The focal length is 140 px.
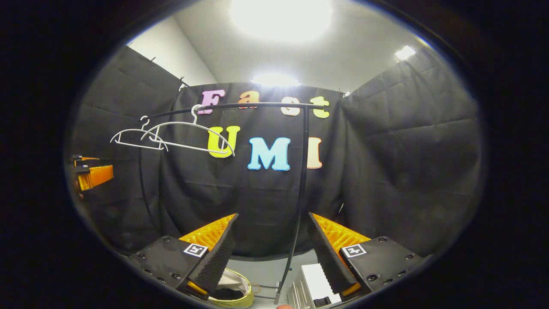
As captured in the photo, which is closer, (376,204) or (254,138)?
(376,204)

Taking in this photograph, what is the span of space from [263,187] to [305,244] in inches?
33.74

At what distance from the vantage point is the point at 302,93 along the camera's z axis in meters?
1.232

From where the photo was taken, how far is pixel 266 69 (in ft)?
7.434

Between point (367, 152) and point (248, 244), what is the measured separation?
131.7 cm

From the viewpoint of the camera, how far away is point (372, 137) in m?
0.785

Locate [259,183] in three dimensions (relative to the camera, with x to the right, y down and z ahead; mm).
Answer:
(-133, 233, 1065)

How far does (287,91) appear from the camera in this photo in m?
1.233

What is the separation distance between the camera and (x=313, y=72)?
2.247 m

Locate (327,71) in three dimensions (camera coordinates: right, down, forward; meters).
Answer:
(1.057, -1.988, 2.133)

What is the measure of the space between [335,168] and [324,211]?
1.504ft

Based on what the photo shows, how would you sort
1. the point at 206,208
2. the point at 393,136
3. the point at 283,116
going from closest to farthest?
the point at 393,136 → the point at 206,208 → the point at 283,116

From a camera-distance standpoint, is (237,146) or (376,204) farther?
(237,146)

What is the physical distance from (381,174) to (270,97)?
1.200 m

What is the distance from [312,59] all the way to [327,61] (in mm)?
295

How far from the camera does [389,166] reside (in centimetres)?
61.6

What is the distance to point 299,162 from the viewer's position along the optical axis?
111.2 cm

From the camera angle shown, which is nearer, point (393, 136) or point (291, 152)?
point (393, 136)

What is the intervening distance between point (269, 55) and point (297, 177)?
2473 mm

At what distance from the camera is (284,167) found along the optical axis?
3.598 ft

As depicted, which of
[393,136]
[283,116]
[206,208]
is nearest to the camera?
[393,136]

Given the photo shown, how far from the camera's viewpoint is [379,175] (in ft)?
2.298

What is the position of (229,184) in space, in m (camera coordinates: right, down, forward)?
(-0.373, 0.243, 1.033)
